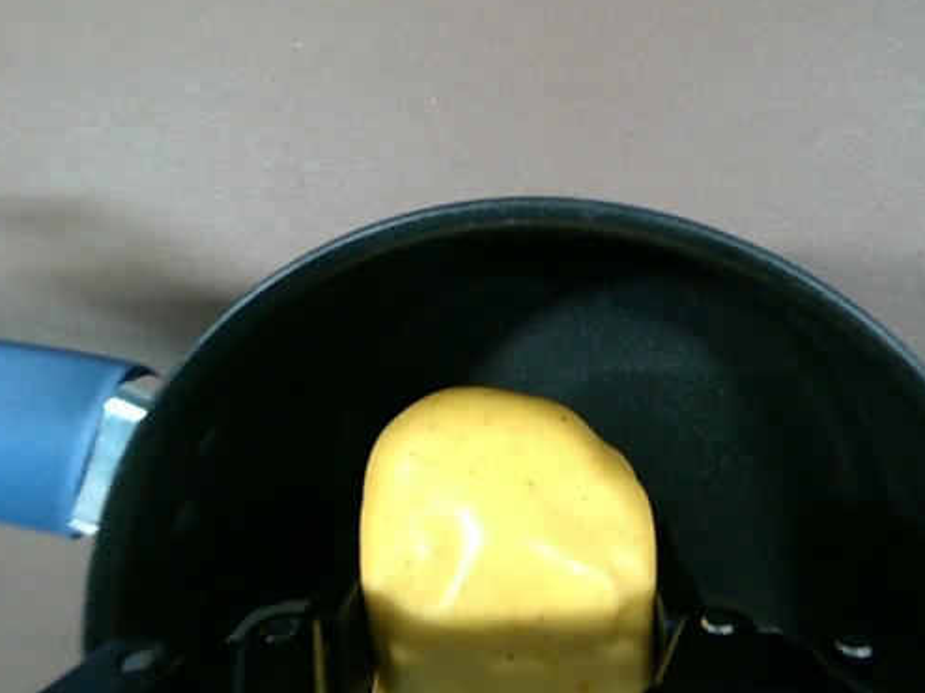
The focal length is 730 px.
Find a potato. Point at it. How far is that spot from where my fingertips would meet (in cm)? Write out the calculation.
Where the fingertips would meet: pixel (515, 557), depth ≈ 16.4 cm
Potato: pixel (507, 563), depth ≈ 12.6 cm
Ahead = object depth - fingertip depth = 12.6 - 16.4 = -3.8 cm
Right of the fingertips ≈ 0.1 cm
Down from the fingertips ≈ -1.3 cm
Straight-line distance = √(ahead² + right² + down²) = √((-3.8)² + 0.1² + (-1.3)²) = 4.0 cm
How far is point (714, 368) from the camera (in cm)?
19.1
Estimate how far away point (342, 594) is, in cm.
12.7
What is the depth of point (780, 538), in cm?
19.0
